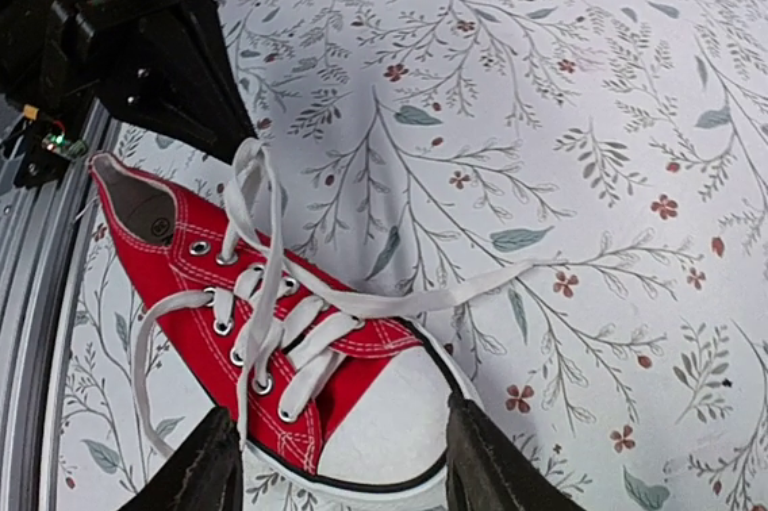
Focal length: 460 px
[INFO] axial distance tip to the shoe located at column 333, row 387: 6 centimetres
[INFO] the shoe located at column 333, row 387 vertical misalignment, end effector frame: down: 6 centimetres
